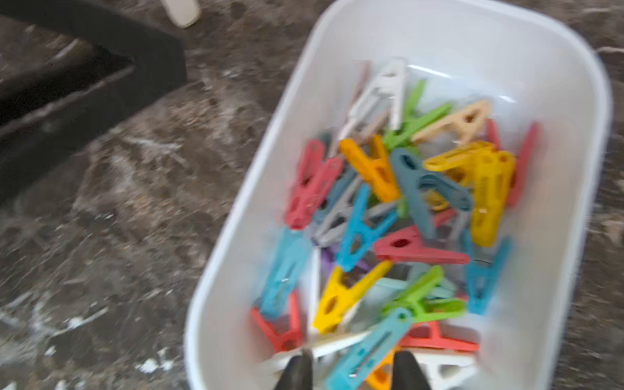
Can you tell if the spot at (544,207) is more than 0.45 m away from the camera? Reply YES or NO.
NO
